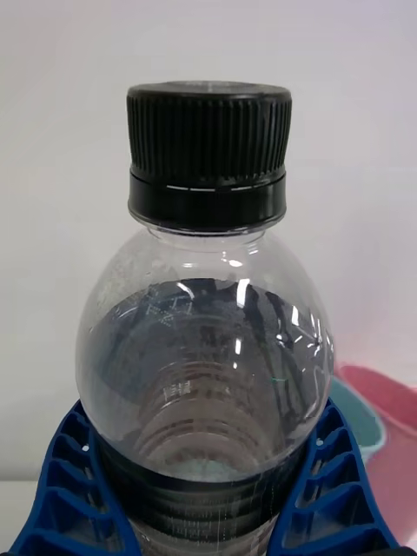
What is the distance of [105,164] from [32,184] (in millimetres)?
66

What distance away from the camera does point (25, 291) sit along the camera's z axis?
1.064 feet

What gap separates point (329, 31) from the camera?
0.335 metres

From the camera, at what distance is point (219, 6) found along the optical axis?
301mm

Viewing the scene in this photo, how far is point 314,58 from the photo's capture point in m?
0.338

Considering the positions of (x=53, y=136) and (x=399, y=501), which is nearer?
(x=53, y=136)

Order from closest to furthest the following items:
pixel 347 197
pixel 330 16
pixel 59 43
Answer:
pixel 59 43, pixel 330 16, pixel 347 197

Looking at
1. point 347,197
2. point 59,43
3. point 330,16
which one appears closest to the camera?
point 59,43

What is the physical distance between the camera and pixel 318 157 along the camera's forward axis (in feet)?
1.223

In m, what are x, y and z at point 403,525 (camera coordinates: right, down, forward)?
(0.213, 0.267, 0.368)

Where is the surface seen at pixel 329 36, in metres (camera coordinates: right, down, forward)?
(0.122, -0.242, 0.336)

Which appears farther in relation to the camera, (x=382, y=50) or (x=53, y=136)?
(x=382, y=50)

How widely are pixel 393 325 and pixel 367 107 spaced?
0.302m

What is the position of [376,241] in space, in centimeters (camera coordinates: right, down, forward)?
(21.7, -4.9, 43.6)

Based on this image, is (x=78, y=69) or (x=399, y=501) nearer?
(x=78, y=69)

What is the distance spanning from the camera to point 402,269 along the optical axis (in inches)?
18.39

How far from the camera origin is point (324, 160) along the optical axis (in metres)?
0.376

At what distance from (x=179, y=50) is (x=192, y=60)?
0.014m

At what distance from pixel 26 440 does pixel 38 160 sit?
0.299 meters

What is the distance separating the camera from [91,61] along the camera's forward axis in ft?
0.933

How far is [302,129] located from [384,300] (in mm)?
266

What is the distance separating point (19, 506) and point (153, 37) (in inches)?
19.97

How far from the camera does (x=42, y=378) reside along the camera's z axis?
355 mm
